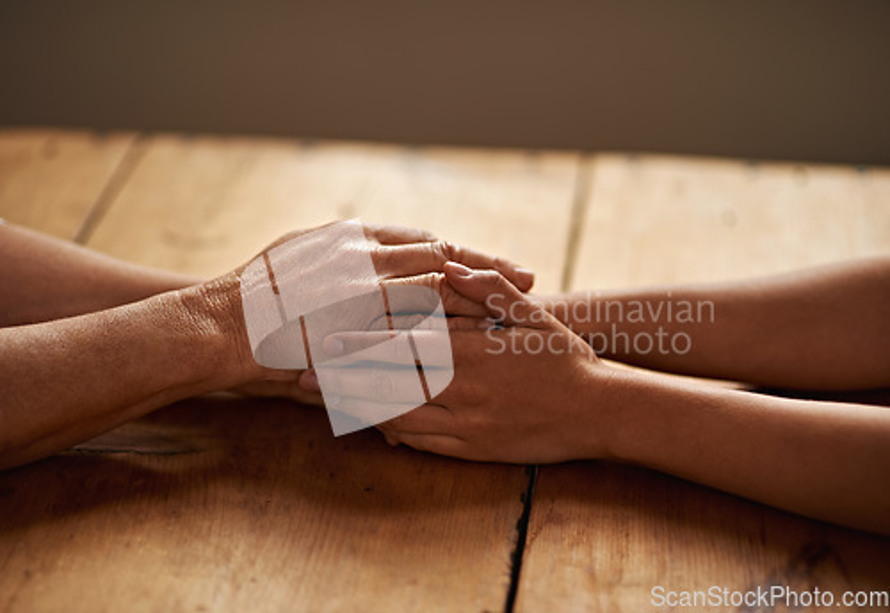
How far does the wooden plank @ (328, 186) lie from the point of view of this shot in m? Answer in JSON.
Answer:
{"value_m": 0.770}
